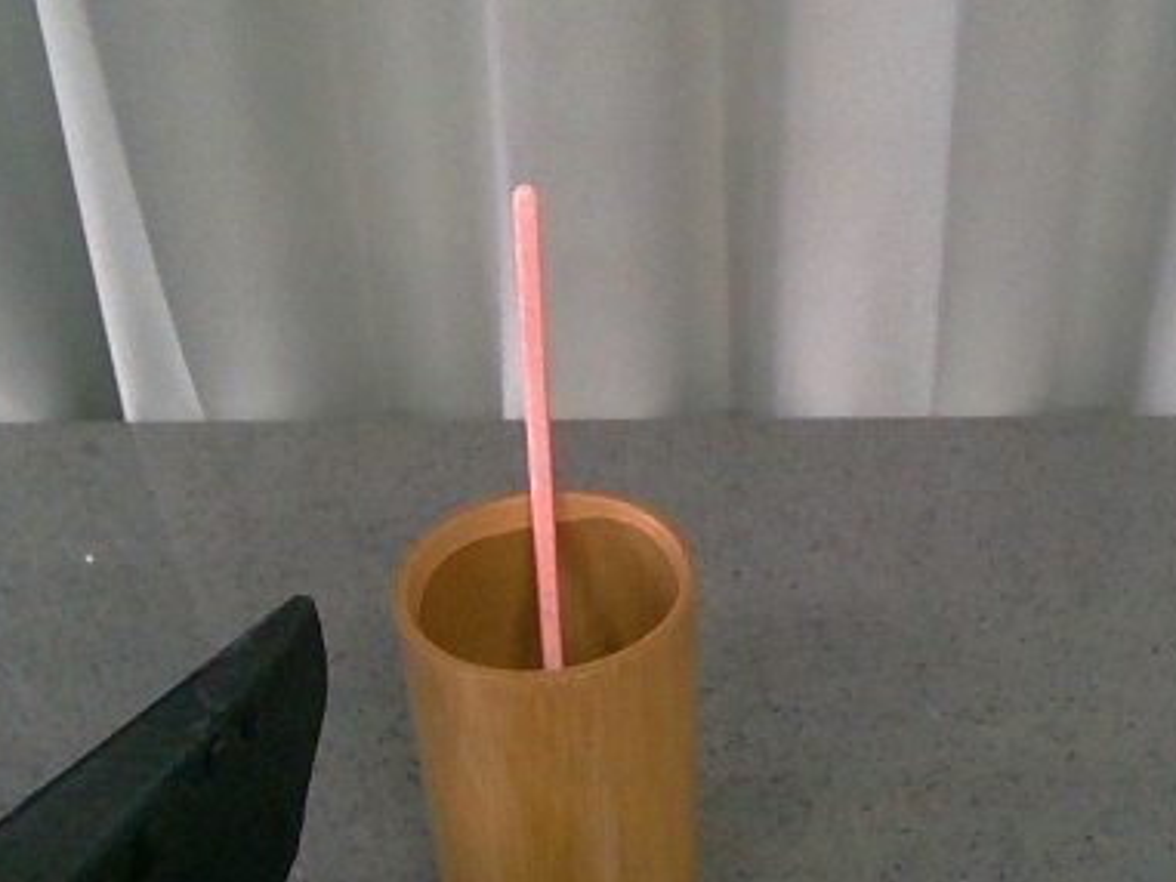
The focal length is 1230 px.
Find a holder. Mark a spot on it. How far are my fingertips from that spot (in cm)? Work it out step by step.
Where the fingertips would meet: at (802, 634), depth ≈ 10.0 cm
Holder: at (547, 763), depth ≈ 31.9 cm
Ahead = object depth - fingertip depth = 31.9 - 10.0 = 21.9 cm
Right of the fingertips ≈ -4.9 cm
Down from the fingertips ≈ 8.3 cm
Straight-line distance = √(ahead² + right² + down²) = √(21.9² + (-4.9)² + 8.3²) = 23.9 cm
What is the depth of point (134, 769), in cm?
7.8
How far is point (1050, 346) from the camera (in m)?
0.648
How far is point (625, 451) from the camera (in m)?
0.624
